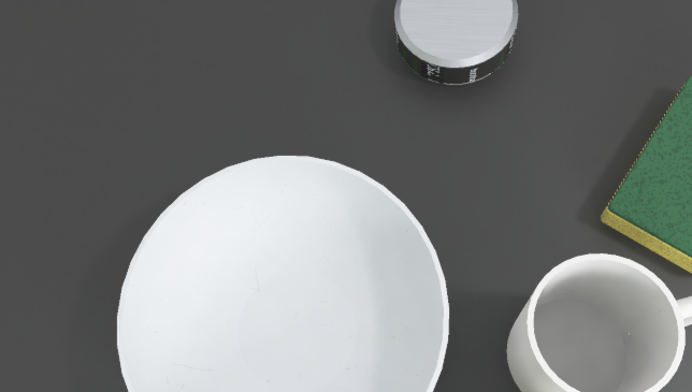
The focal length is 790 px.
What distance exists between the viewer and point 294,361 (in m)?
0.514

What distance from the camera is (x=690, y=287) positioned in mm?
509

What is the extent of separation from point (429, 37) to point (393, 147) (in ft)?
0.263

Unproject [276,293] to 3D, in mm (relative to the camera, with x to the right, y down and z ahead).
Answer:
(-47, 66, 530)

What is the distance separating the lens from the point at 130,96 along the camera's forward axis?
1.944 ft

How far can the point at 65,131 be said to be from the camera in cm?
58.9

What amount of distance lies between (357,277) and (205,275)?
0.101m

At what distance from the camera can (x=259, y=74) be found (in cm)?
58.7

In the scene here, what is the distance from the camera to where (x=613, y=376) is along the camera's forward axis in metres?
0.493

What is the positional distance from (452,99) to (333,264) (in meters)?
0.147

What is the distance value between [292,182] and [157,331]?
12.8 centimetres

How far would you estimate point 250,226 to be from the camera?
0.527 meters

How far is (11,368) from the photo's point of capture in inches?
21.09

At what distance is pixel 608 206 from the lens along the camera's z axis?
50.1 centimetres

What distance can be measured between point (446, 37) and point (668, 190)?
6.84 inches

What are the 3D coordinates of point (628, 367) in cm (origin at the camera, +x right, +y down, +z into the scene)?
(17.0, 10.4, 48.8)

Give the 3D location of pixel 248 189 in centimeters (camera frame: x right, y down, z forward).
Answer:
(-6.3, -0.4, 51.1)
